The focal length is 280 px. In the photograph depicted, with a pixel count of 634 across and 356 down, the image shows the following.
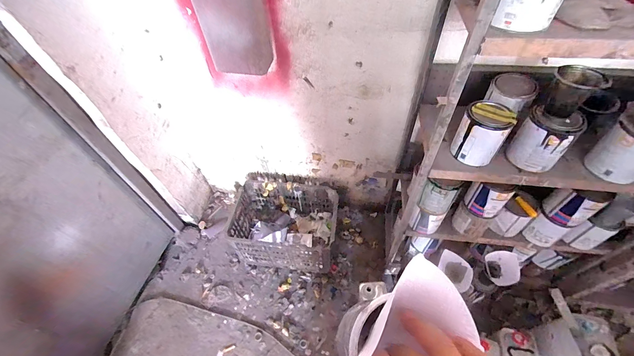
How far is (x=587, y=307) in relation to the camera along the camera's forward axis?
1.221 m

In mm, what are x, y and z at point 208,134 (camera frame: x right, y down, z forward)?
(-572, -230, 1457)

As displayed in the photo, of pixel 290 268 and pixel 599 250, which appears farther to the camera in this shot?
pixel 290 268

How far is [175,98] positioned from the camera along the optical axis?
4.097 feet

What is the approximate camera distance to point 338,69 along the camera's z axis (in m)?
0.920

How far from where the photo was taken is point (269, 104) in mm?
1113

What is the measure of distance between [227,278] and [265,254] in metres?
0.262

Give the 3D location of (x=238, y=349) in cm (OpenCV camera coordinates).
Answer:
(-33.4, 73.6, 118.3)

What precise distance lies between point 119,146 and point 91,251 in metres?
0.421

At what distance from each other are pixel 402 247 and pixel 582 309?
2.599ft

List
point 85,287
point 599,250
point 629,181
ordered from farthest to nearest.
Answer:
point 85,287, point 599,250, point 629,181

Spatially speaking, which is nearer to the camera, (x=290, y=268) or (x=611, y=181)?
(x=611, y=181)

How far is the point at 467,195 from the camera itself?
88.6 centimetres

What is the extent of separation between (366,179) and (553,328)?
90.4 centimetres

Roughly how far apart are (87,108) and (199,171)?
1.996 feet

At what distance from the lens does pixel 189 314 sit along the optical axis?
1.293 m

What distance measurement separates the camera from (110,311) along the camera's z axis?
3.894 feet

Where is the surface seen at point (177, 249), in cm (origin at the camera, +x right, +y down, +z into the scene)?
(-73.9, 38.0, 146.6)

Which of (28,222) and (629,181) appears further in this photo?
(28,222)

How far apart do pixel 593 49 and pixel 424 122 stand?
506 millimetres

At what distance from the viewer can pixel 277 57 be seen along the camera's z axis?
91.0 cm

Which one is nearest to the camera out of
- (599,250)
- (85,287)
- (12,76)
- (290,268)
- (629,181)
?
(629,181)

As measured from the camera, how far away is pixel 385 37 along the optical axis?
2.660 ft
